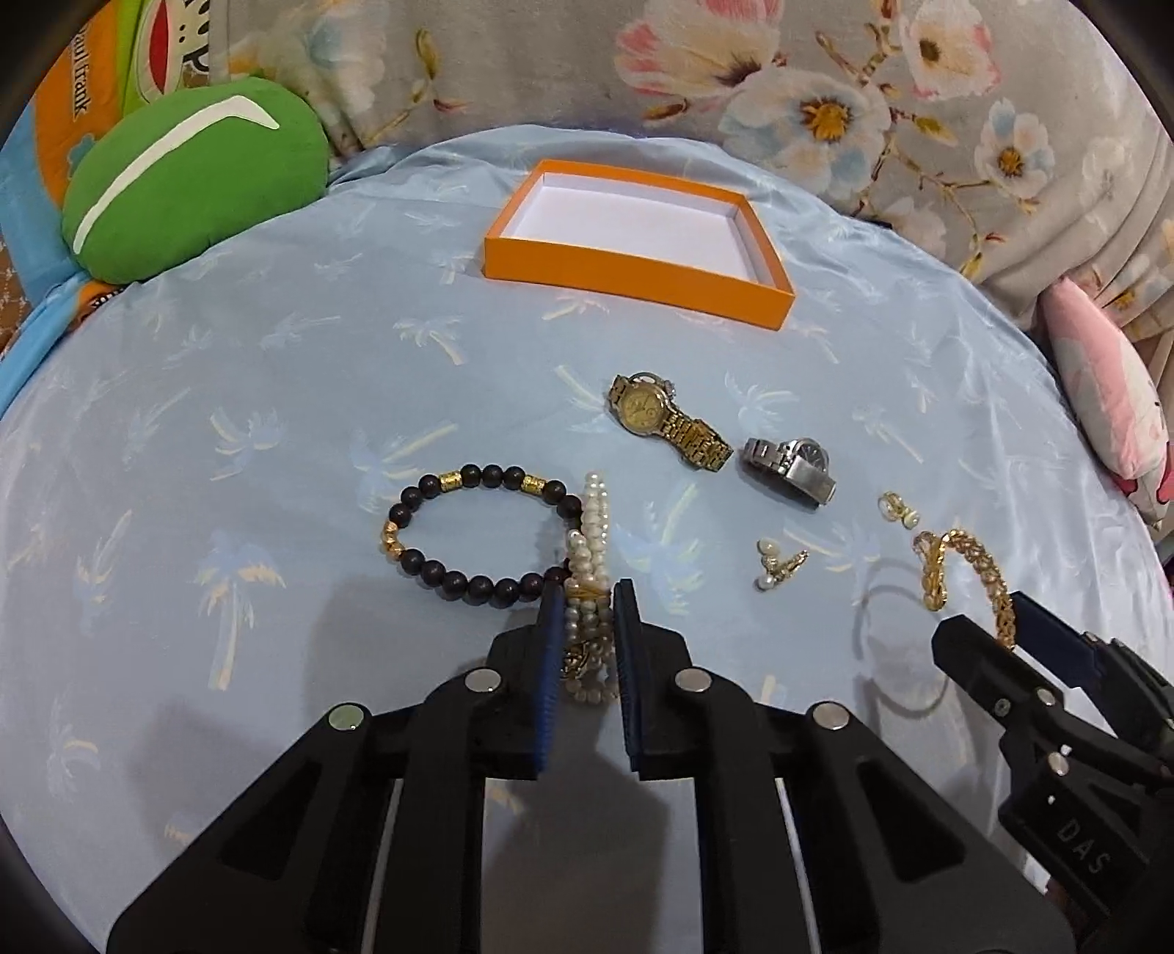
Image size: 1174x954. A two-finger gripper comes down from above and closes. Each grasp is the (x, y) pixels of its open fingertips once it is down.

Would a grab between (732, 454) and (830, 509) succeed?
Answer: No

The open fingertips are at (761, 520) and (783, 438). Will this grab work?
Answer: Yes

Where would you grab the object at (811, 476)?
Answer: [[771, 522], [790, 447]]

